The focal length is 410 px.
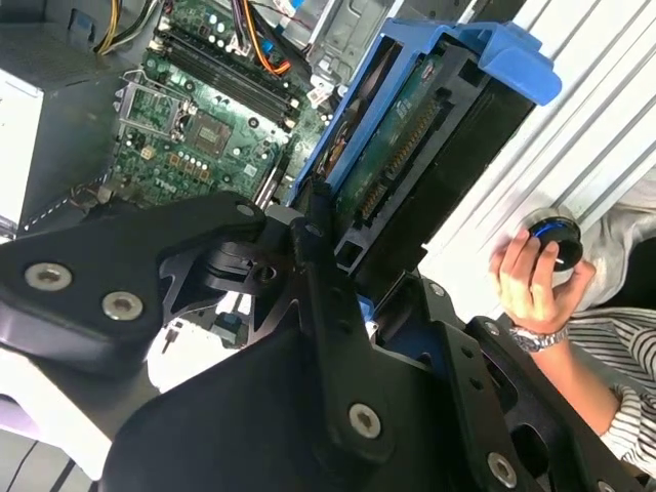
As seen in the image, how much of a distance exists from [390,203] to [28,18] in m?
0.454

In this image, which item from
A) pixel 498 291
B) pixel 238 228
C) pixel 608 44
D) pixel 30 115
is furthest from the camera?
pixel 498 291

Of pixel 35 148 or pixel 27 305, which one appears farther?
pixel 35 148

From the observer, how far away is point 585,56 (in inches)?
15.94

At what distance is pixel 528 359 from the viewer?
0.108 metres

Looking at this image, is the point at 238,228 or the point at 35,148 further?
the point at 35,148

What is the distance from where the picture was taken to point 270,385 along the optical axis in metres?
0.070

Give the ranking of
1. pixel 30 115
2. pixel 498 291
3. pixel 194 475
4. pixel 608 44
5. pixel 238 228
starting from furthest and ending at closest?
1. pixel 498 291
2. pixel 608 44
3. pixel 30 115
4. pixel 238 228
5. pixel 194 475

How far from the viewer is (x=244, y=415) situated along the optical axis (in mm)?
63

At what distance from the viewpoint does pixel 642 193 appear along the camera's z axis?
68.7cm

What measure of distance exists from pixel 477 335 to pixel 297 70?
29.9cm

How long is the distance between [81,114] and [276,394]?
0.391 meters

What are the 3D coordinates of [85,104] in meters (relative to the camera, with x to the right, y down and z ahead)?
(-0.216, -0.126, 0.362)

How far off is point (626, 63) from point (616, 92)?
0.093ft

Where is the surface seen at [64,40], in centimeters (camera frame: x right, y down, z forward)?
(-25.3, -19.7, 38.8)

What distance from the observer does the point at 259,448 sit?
0.060 metres

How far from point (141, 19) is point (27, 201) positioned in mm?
204

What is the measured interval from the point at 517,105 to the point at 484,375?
0.218 feet

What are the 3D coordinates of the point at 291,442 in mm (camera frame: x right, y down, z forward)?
(-5, 31, 63)

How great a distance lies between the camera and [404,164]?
0.114 meters

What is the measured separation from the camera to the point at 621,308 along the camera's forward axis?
2.350ft

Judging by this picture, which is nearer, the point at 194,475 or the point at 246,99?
the point at 194,475

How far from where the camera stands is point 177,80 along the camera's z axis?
0.423 meters
